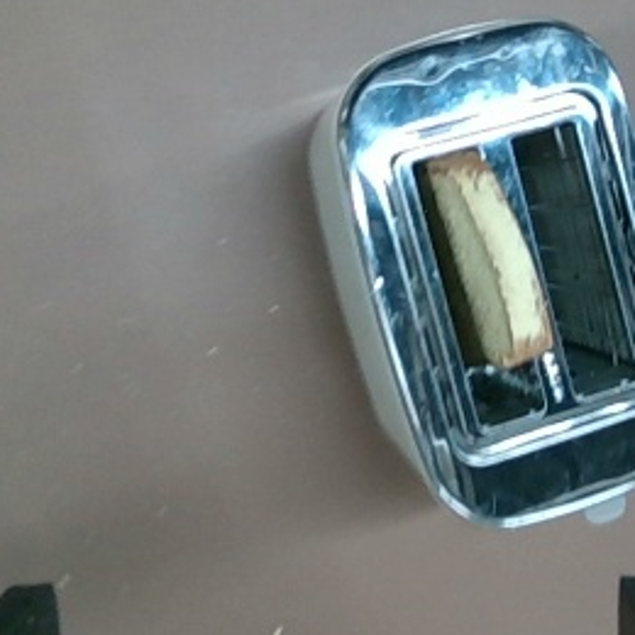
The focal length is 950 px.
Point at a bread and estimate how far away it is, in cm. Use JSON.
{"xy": [482, 247], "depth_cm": 42.9}
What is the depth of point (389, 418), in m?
0.581
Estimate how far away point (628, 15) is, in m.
0.665
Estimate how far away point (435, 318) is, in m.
0.463
